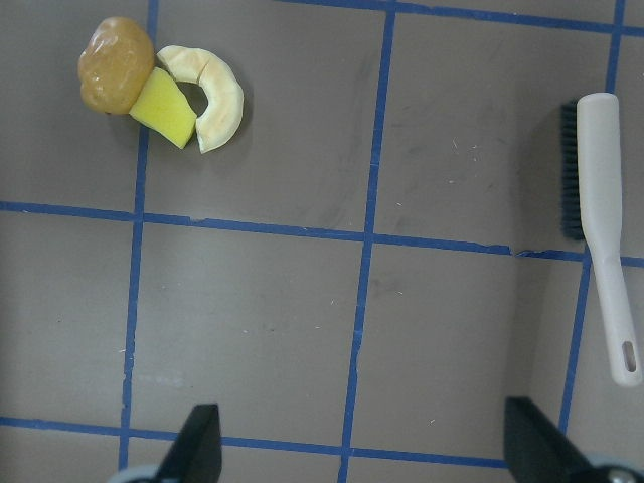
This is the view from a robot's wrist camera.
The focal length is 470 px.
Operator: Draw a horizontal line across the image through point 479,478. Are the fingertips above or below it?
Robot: In the image, the fingertips are above point 479,478.
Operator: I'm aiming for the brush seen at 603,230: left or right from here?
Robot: Going by the photo, right.
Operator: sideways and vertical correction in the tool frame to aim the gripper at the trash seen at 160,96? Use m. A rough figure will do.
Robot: You'd move 0.17 metres left and 0.17 metres up.
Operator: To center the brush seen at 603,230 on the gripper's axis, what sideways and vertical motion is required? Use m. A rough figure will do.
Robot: It's 0.25 metres right and 0.04 metres up in the gripper's frame.
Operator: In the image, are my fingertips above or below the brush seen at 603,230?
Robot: In the image, the fingertips are below the brush seen at 603,230.
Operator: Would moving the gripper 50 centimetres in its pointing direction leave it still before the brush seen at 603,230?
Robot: No.
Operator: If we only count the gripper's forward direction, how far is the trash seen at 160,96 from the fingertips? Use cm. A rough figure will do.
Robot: Something like 31 centimetres.
